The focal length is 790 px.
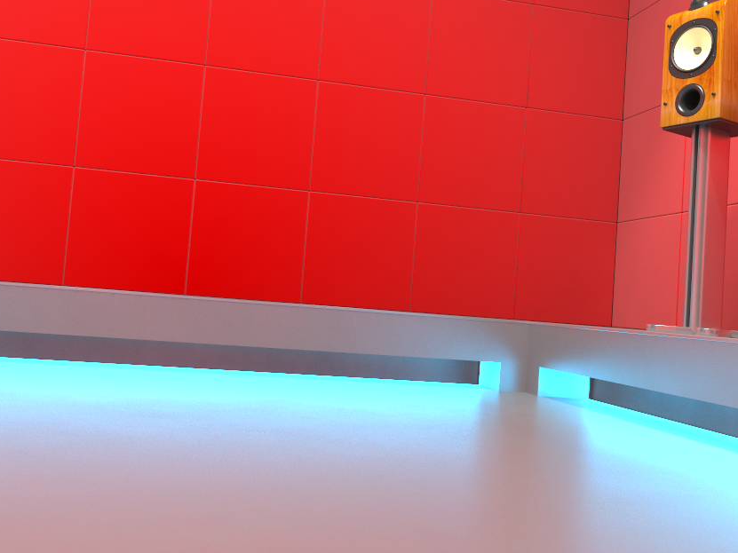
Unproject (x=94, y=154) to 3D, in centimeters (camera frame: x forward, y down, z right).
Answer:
(326, -51, -115)

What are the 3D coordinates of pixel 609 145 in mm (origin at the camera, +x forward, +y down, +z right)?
(3817, -633, 1157)

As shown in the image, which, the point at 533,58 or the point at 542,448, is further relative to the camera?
the point at 533,58

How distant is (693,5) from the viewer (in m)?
2.45

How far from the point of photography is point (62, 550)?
78 cm

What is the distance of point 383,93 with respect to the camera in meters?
3.56

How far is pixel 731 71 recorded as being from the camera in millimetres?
2367

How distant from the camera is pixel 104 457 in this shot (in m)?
1.21

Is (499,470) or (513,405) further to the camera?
(513,405)

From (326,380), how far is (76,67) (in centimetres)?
173

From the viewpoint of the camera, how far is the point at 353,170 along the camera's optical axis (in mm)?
3521

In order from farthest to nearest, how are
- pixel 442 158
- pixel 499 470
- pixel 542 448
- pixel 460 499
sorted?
1. pixel 442 158
2. pixel 542 448
3. pixel 499 470
4. pixel 460 499

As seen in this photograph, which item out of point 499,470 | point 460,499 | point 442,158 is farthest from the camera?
point 442,158

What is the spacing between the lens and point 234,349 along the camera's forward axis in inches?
110

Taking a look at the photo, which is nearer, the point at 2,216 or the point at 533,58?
the point at 2,216

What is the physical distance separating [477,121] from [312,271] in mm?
1046

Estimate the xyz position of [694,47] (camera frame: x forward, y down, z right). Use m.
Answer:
(2.45, -0.71, 1.01)

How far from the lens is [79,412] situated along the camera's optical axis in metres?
1.61

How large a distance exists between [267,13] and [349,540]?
9.73 ft

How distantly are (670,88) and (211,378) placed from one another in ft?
5.58

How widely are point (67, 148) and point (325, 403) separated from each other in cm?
185

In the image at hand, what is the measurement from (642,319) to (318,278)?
1452 mm

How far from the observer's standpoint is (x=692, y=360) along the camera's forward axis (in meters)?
1.94
